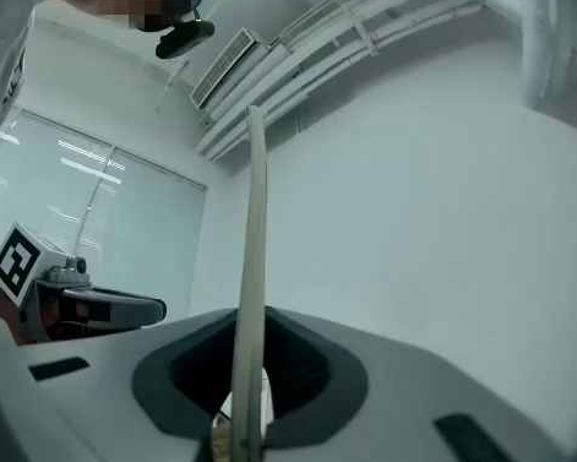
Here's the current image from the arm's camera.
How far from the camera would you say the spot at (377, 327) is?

32.7 in

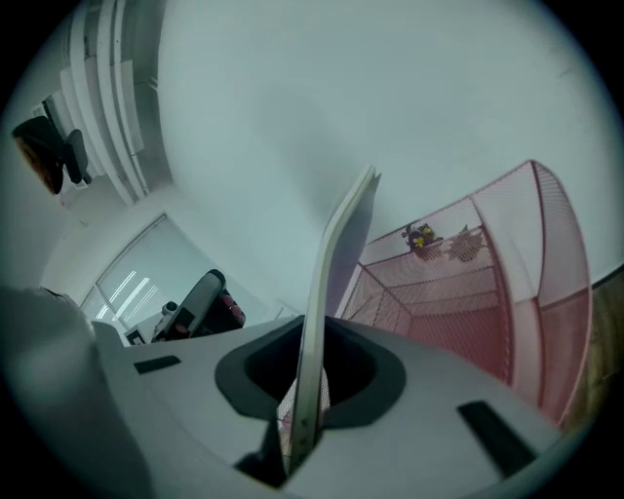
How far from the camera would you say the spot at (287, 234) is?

28.3 in

